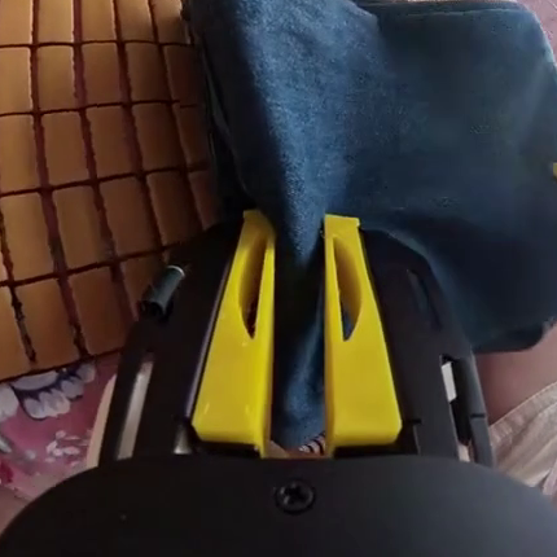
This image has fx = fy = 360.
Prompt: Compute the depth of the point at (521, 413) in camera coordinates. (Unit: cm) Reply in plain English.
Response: Measured from the camera, the point at (521, 413) is 33.1 centimetres away.

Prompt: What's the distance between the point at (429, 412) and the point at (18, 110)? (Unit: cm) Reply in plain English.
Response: The actual distance between the point at (429, 412) and the point at (18, 110) is close to 21.5 centimetres.

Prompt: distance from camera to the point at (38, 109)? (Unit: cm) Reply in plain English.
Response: The estimated depth of the point at (38, 109) from the camera is 15.6 centimetres.

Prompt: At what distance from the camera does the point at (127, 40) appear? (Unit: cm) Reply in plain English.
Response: From the lens, the point at (127, 40) is about 18.1 centimetres away.

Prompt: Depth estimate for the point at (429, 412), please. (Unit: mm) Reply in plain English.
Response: The range from the camera to the point at (429, 412) is 67 millimetres.

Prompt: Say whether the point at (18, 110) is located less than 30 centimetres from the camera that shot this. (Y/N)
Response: Y

